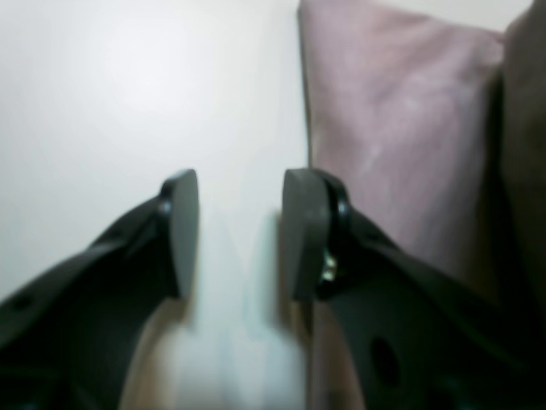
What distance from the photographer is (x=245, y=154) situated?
0.423 feet

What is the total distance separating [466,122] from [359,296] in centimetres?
9.6

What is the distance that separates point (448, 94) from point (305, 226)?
0.313 ft

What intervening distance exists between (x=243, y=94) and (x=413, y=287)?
3.91 inches

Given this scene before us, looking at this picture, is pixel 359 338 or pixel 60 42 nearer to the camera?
pixel 359 338

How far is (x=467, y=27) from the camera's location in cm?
15.3

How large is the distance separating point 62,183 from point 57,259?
0.029 m

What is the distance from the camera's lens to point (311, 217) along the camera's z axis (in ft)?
0.274

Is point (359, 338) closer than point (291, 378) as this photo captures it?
Yes

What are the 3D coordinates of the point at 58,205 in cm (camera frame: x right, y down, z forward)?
(-8.1, 0.0, 10.9)

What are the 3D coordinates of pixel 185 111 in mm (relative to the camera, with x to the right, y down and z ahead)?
(-36, -38, 123)

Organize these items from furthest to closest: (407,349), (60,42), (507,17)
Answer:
(507,17) → (60,42) → (407,349)

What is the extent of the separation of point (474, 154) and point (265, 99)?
0.290 feet

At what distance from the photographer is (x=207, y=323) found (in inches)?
4.81

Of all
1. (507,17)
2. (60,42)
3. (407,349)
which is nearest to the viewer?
(407,349)

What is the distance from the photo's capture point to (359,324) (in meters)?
0.082

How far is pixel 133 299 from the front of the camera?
0.077m

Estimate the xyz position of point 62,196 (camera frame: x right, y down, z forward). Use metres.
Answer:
(-0.079, -0.003, 0.109)

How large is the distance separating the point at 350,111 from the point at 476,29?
0.087m

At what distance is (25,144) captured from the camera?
0.107m

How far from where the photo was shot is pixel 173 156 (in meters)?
0.121

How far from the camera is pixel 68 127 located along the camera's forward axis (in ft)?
0.363

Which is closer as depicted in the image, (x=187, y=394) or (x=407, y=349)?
(x=407, y=349)
